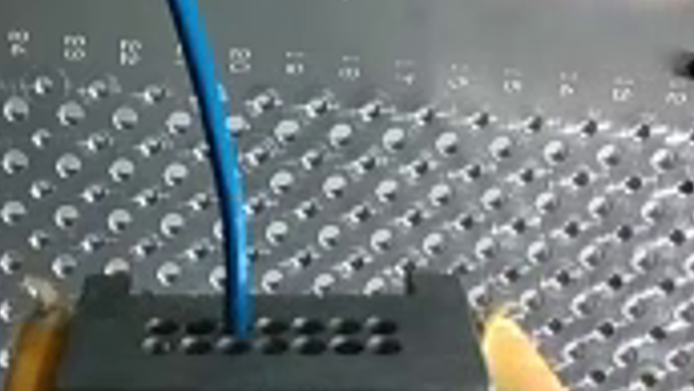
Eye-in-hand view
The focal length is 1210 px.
How far apart, point to point, are the surface at x=304, y=6 and the surface at x=671, y=110, in meters? Number only.
=> 0.141
How far apart, point to point, are the surface at x=433, y=143 and the surface at x=550, y=340, in meters? Number only.
=> 0.094
How far apart, point to point, are the surface at x=566, y=300 and the surface at x=691, y=122, in meters? Number only.
=> 0.081
distance camera the surface at x=433, y=143
Use meters. Number only.
=> 0.453
At what distance from the camera does the surface at x=304, y=6 appear, in meters? Number only.
=> 0.433
If I'm looking through this camera, how far away is the surface at x=691, y=122, in meters? Number only.
=> 0.459
Camera distance of the surface at x=671, y=110, in meters? Number only.
=> 0.457
